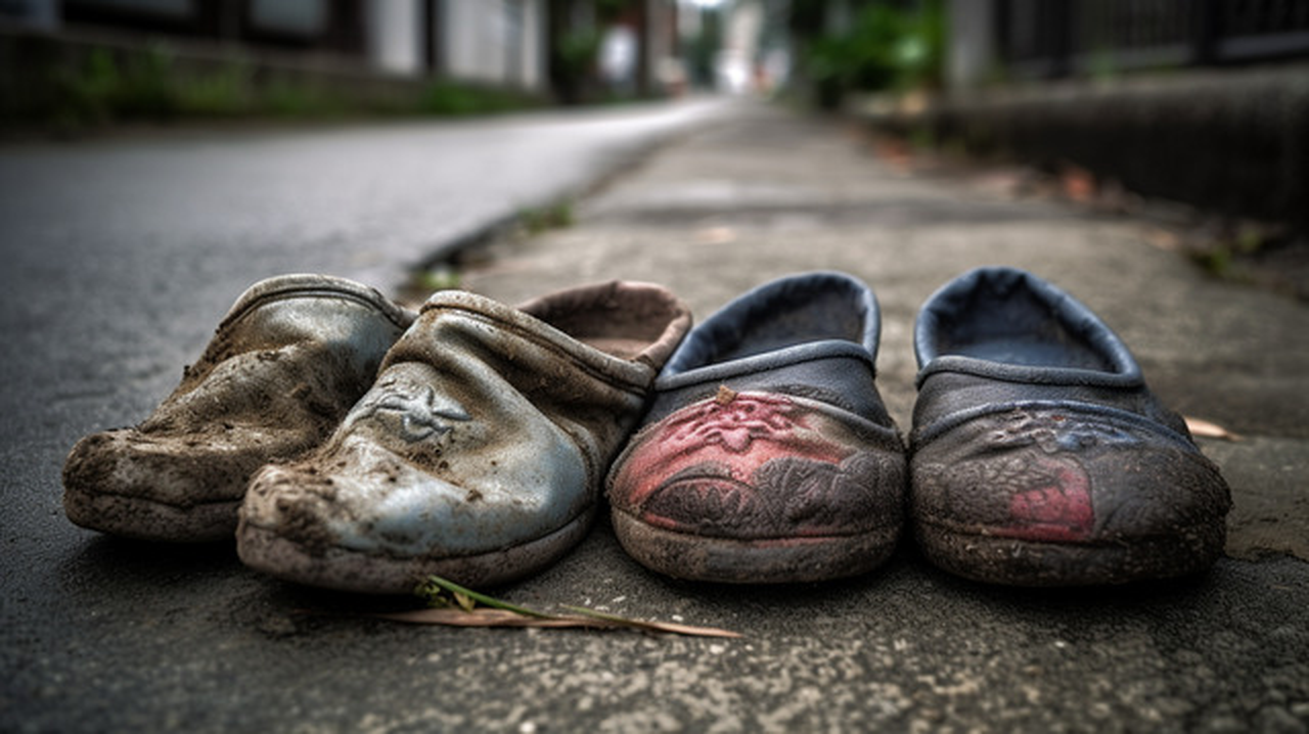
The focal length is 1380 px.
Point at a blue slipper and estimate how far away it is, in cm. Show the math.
Pixel: (1050, 444)
Edges: (923, 309), (1172, 575)
Span in pixels = √((1172 - 923)² + (575 - 309)²) = 364 px
Real span ≈ 11.8 cm
Distance from the camera = focal length · real span / span in pixels = 1380 · 11.8 / 364 = 44.7 cm
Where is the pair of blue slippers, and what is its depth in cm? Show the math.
Pixel: (964, 471)
Edges: (633, 440), (1215, 471)
Span in pixels = √((1215 - 633)² + (471 - 440)²) = 583 px
Real span ≈ 19.2 cm
Distance from the camera = focal length · real span / span in pixels = 1380 · 19.2 / 583 = 45.4 cm
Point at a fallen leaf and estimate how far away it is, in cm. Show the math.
Pixel: (512, 614)
Edges: (373, 614), (737, 634)
Span in pixels = √((737 - 373)² + (634 - 614)²) = 365 px
Real span ≈ 11.1 cm
Distance from the camera = focal length · real span / span in pixels = 1380 · 11.1 / 365 = 42.0 cm
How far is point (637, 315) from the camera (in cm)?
59.7
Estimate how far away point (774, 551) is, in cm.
42.9
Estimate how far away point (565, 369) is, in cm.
48.9
